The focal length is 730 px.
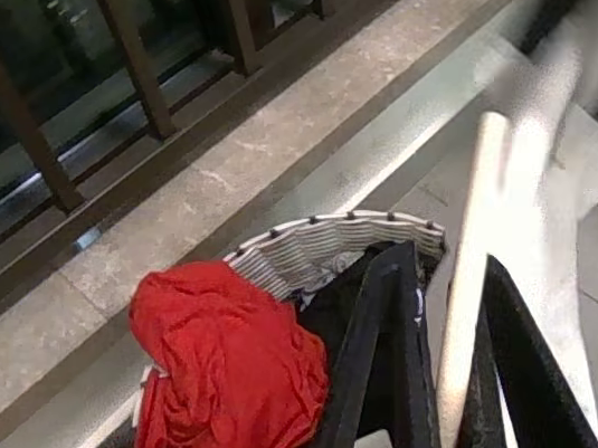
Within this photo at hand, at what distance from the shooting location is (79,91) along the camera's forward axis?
78.1 cm

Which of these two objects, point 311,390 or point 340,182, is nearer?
point 311,390

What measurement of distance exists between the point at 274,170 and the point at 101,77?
0.208 metres

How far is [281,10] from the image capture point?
906mm

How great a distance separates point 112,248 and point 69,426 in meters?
0.206

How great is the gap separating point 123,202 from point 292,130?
21.5 cm

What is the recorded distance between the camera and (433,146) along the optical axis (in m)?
1.135

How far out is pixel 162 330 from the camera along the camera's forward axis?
64.0cm

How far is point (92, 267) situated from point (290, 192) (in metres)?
0.251

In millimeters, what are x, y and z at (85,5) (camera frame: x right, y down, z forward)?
(-198, -204, 729)

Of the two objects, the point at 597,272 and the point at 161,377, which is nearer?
the point at 161,377

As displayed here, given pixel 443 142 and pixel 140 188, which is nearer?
pixel 140 188

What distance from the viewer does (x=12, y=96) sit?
0.674 meters

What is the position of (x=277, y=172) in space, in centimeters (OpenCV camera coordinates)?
(-2.2, -5.8, 85.9)

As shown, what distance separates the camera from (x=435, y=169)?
116.7cm

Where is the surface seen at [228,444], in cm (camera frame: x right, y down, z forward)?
(-5.8, 18.4, 60.3)

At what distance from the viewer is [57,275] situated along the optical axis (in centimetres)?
80.2

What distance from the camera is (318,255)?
30.36 inches

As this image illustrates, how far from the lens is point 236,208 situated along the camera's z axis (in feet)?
2.739

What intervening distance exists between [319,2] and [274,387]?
1.605 ft

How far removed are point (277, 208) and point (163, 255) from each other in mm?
162
